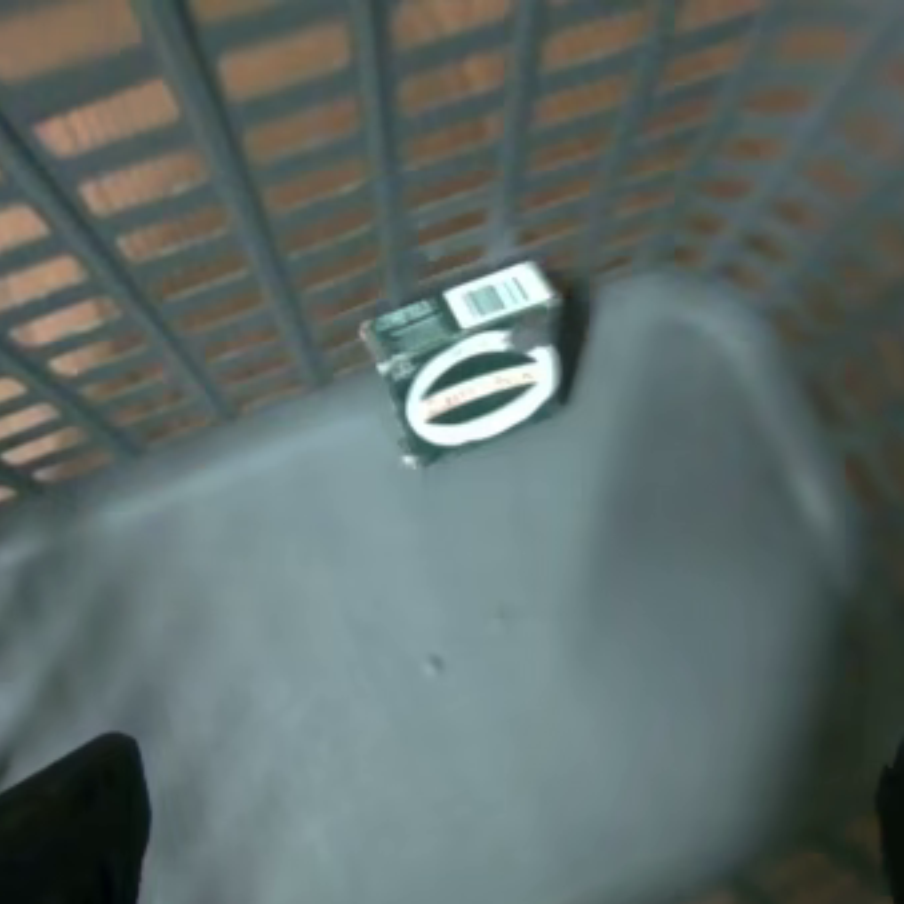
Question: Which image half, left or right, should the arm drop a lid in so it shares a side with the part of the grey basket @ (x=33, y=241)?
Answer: left

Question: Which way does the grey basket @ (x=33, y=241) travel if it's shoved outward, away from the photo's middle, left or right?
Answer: left

